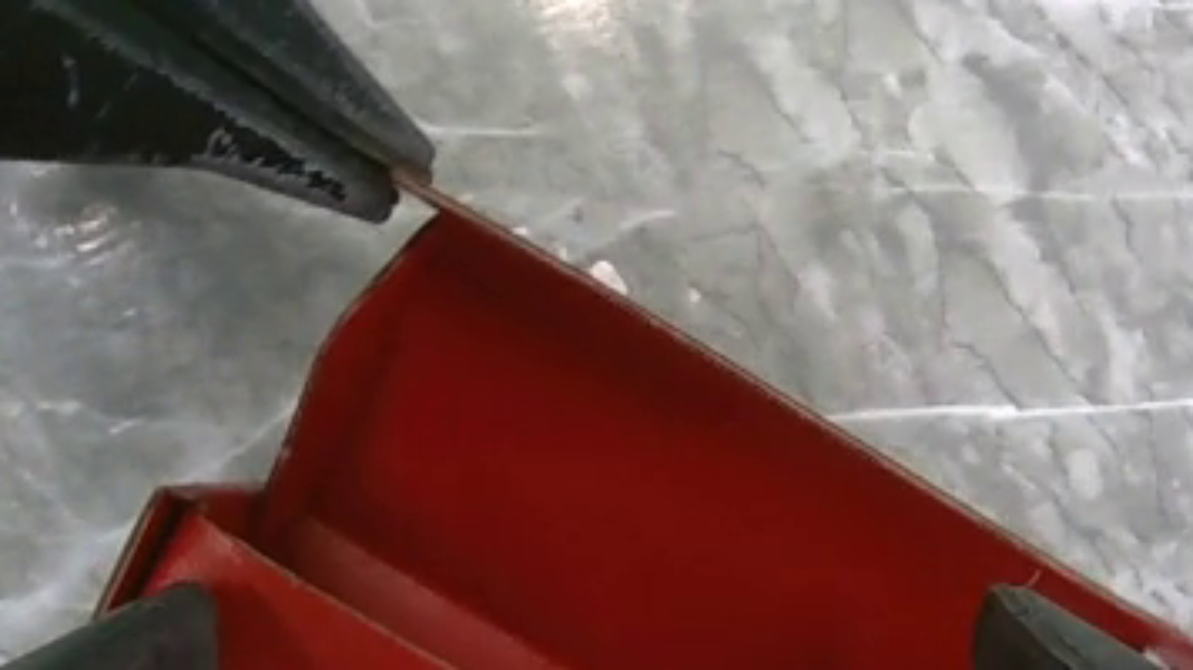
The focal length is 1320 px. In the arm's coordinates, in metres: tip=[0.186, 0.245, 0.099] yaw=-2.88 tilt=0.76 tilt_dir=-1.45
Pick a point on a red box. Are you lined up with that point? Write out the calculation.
Red box: pixel (594, 628)
Going straight down, the gripper lands at: (564, 513)
Error right in the picture ≈ 0.006 m
Error up in the picture ≈ -0.020 m
Picture right, in the arm's axes = (cos(yaw), sin(yaw)) = (cos(-2.88), sin(-2.88)) = (-0.966, -0.259)
Picture up, in the arm's axes = (-sin(yaw), cos(yaw)) = (0.259, -0.966)
Move = error right × picture right + error up × picture up = 0.006 × (-0.966, -0.259) + (-0.020) × (0.259, -0.966) = (-0.011, 0.018) m
Goal = tip + move = (0.186, 0.245) + (-0.011, 0.018) = (0.175, 0.263) m
Length of the move = √((-0.011)² + 0.018²) = 0.021 m
Lined up (within 0.02 m)? 0.021 ≥ 0.02, so no
